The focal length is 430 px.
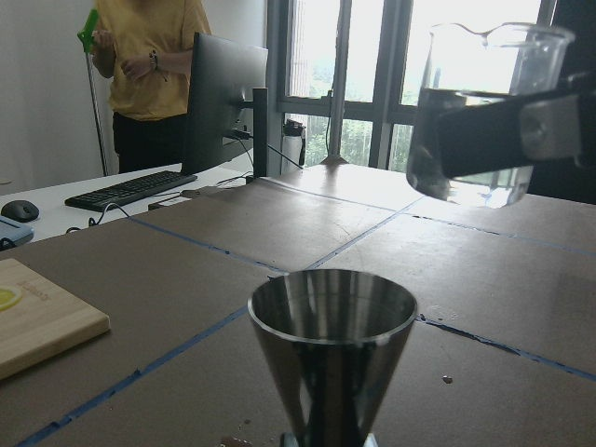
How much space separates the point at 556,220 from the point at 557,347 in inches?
22.00

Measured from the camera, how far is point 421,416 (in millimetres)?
379

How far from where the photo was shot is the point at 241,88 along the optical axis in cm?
118.9

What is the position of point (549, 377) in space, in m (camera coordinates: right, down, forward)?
(0.254, 0.153, 0.436)

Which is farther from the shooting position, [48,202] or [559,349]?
[48,202]

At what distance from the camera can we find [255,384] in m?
0.408

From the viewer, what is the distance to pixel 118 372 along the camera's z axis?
0.414m

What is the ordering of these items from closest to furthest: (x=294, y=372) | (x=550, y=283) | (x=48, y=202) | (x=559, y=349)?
(x=294, y=372) < (x=559, y=349) < (x=550, y=283) < (x=48, y=202)

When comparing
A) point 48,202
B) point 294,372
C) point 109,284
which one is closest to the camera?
point 294,372

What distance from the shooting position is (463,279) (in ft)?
2.115

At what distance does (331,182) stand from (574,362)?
805 mm

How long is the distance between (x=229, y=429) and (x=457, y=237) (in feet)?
1.982

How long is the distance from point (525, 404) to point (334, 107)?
112.4 cm

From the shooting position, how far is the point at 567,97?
121mm

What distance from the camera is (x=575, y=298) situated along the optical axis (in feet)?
1.974

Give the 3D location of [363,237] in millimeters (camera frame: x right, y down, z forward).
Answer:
(119, 22, 791)

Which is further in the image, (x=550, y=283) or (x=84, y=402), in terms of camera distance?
(x=550, y=283)

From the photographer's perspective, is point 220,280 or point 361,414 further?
point 220,280

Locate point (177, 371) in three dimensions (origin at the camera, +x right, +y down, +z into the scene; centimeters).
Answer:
(-11.8, 14.1, 42.2)

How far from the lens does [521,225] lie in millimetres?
904

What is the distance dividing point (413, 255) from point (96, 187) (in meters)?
1.073

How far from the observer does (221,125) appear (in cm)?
112.7

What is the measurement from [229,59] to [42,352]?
0.851 metres
